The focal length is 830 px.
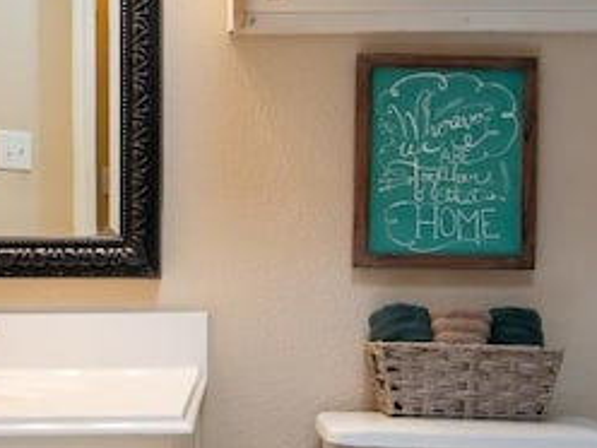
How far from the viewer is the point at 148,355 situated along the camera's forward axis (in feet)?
4.23

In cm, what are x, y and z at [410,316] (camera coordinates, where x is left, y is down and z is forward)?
(-17, 15, 130)

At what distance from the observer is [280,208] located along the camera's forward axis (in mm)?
1369

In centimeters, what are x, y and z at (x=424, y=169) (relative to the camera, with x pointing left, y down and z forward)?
(-20, -9, 138)

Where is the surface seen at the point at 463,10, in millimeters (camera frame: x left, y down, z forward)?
(-256, -334, 1340)

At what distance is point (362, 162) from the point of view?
137cm

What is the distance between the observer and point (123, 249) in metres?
1.30

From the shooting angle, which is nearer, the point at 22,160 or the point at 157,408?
the point at 157,408

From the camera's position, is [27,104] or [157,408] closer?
[157,408]

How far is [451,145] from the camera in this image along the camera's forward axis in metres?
1.39

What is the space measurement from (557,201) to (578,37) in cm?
28

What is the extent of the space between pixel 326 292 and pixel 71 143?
0.48m

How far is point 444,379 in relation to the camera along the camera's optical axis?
1.26 meters

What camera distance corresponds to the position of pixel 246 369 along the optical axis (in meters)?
1.35

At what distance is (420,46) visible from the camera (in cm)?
140

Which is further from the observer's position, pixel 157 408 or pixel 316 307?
pixel 316 307

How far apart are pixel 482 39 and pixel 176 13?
0.51 metres

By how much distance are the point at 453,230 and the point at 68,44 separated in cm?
69

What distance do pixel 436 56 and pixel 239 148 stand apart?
358 mm

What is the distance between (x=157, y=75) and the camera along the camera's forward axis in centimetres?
133

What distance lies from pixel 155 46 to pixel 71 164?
0.23m
